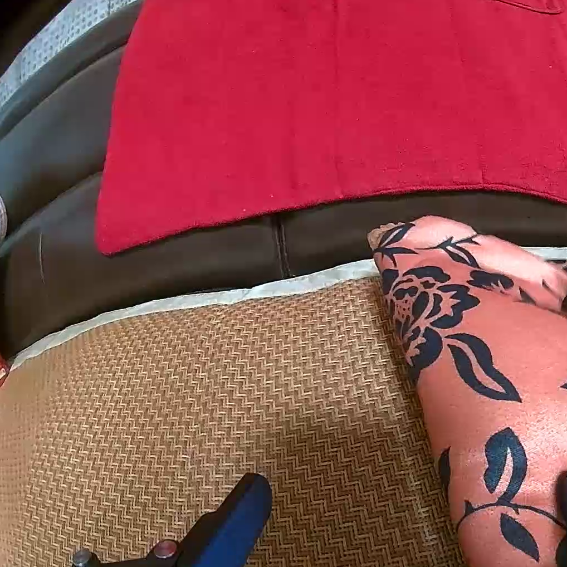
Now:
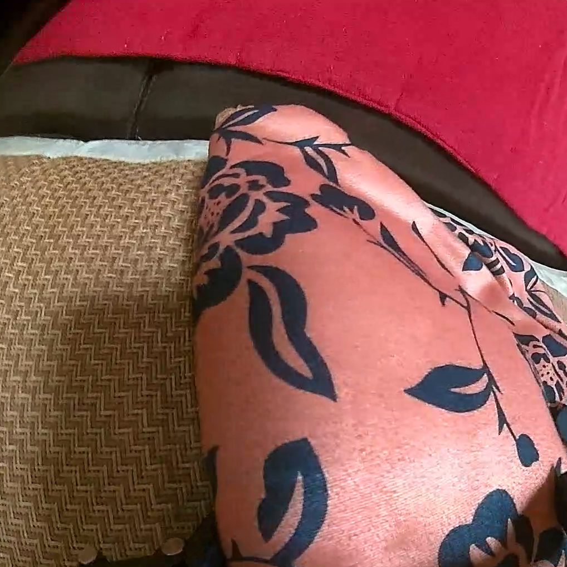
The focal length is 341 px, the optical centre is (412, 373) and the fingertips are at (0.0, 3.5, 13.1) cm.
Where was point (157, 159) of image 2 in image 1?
[322, 285]
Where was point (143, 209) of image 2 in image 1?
[332, 322]
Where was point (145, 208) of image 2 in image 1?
[333, 320]
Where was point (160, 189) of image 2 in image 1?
[339, 305]
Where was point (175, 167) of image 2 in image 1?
[342, 288]
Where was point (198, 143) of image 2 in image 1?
[350, 266]
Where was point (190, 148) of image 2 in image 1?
[346, 271]
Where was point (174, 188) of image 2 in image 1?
[350, 302]
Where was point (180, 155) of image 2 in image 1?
[340, 278]
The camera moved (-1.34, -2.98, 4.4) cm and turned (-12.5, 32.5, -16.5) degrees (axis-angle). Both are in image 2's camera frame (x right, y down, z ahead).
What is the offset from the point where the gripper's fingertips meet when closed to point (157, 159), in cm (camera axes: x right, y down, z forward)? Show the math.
Same point in image 1: (322, 285)
Lens distortion: too large to triangulate
Depth by eye ≈ 14.7 cm
Right of the camera ≈ -17.4 cm
Down from the camera ≈ -14.6 cm
From the fingertips = (right, down, depth) - fingertips = (-17.4, -14.6, 14.7) - (0.0, 3.5, 13.1) = (-17.4, -18.1, 1.6) cm
Between the fingers? no
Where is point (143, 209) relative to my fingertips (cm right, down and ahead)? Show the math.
Same point in image 1: (332, 322)
Lens distortion: too large to triangulate
Depth by eye ≈ 13.1 cm
Right of the camera ≈ -15.3 cm
Down from the camera ≈ -9.4 cm
From the fingertips = (right, down, depth) - fingertips = (-15.3, -9.4, 13.1) - (0.0, 3.5, 13.1) = (-15.3, -12.9, 0.0) cm
Between the fingers? no
